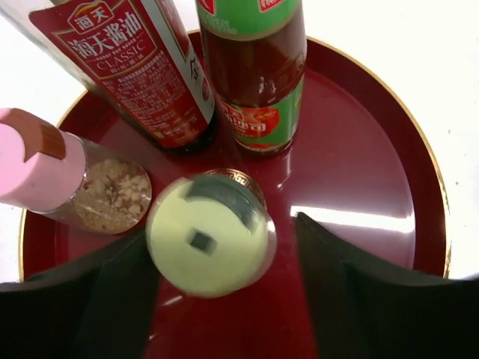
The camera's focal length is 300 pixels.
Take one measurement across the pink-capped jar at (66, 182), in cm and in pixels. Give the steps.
Actual span ≈ 5.0 cm
Edges: (54, 219), (81, 138)
Span in the image = √((81 − 54)² + (219 − 138)²) = 85 px
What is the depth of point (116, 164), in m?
0.202
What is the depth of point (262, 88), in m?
0.140
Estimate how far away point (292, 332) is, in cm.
20.0
